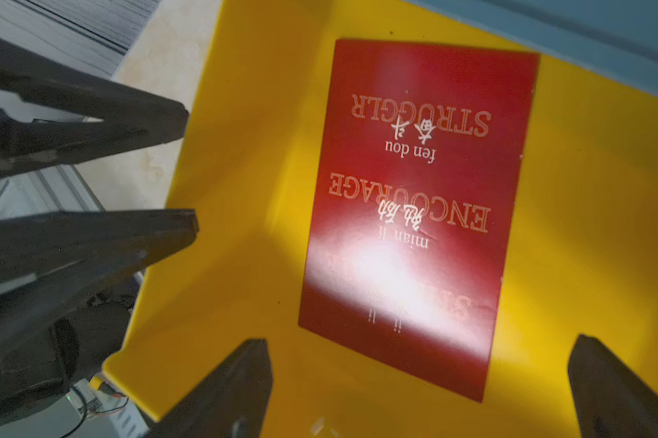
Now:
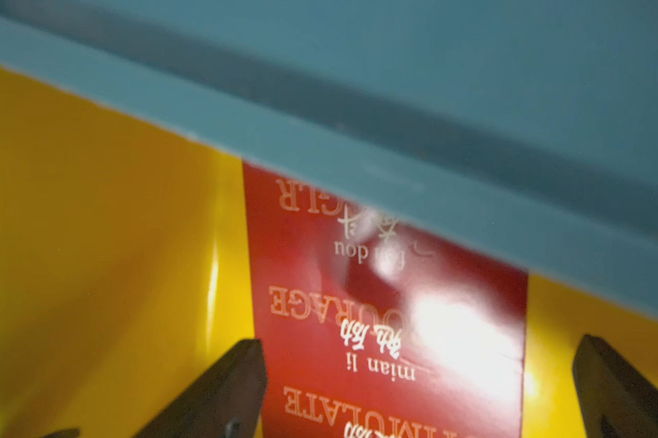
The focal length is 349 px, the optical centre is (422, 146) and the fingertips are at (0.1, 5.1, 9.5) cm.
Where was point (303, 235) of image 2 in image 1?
[364, 136]
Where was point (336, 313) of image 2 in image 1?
[377, 195]
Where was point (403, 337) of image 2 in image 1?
[424, 214]
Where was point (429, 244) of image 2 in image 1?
[454, 144]
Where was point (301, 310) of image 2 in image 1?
[351, 192]
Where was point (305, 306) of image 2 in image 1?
[355, 189]
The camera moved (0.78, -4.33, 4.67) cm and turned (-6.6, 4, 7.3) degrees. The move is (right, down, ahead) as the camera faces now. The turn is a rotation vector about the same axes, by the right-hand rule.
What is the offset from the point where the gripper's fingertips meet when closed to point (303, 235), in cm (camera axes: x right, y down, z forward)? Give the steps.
Same point in image 1: (364, 136)
Lens distortion: small
Without the rotation = (364, 136) rotated by (6.6, -4, -7.3) degrees = (335, 104)
Parallax in y = 104 − 235 = -131 px
Pixels from centre = 104 − 146 = -42 px
Depth = (focal length × move down − pixels from centre × move ahead) / parallax = (349 × (-4.33) − (-42) × 4.67) / (-131) = (-1511.17 − (-196.14)) / (-131) = -1315.03 / (-131) = 10.0 cm
Right of the camera ≈ -3.4 cm
Down from the camera ≈ 2.4 cm
Offset = (right, down, depth) − fingertips = (-3.4, 2.4, 10.0) − (0.1, 5.1, 9.5) = (-3.5, -2.7, 0.5) cm
Between the fingers? no
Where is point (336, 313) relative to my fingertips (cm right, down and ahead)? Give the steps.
Same point in image 1: (377, 195)
Lens distortion: small
Without the rotation = (377, 195) rotated by (6.6, -4, -7.3) degrees = (357, 162)
Parallax in y = 162 − 313 = -151 px
Pixels from centre = 162 − 146 = 16 px
Depth = (focal length × move down − pixels from centre × move ahead) / parallax = (349 × (-4.33) − 16 × 4.67) / (-151) = (-1511.17 − 74.72) / (-151) = -1585.89 / (-151) = 10.5 cm
Right of the camera ≈ -2.6 cm
Down from the camera ≈ 4.7 cm
Offset = (right, down, depth) − fingertips = (-2.6, 4.7, 10.5) − (0.1, 5.1, 9.5) = (-2.7, -0.4, 1.0) cm
Between the fingers? maybe
